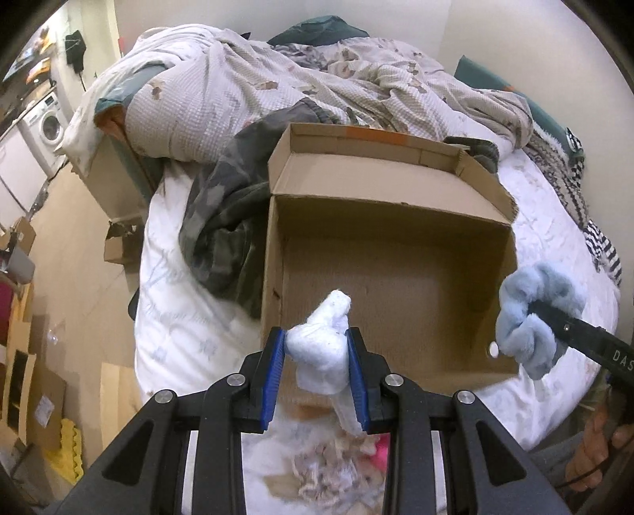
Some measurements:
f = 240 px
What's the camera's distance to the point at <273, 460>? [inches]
8.4
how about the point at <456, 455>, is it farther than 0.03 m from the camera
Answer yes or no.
Yes
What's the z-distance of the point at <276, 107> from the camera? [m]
0.374
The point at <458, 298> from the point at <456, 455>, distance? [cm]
30.6
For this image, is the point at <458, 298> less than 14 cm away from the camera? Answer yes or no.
No
